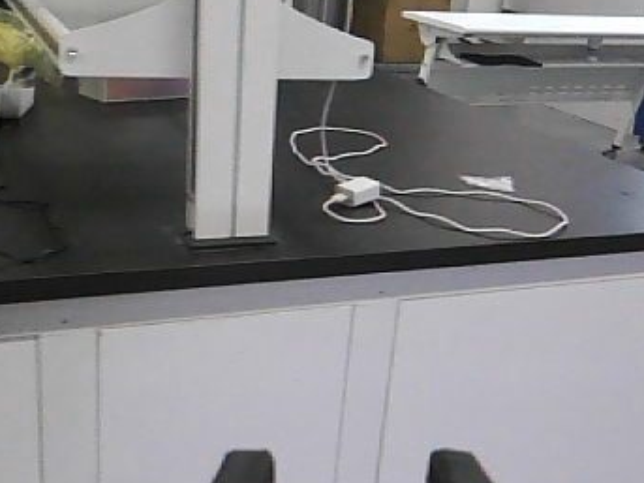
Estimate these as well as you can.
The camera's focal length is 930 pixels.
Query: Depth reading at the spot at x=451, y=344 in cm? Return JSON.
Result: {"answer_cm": 111.9}
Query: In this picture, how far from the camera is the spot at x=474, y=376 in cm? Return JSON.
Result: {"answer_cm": 115.1}
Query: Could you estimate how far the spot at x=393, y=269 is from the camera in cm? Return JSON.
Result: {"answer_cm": 103.5}
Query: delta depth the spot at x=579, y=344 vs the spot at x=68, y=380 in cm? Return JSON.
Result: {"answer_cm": 24.2}
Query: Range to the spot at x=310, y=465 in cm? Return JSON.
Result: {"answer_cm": 110.5}
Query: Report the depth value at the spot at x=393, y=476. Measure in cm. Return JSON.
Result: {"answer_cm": 115.8}
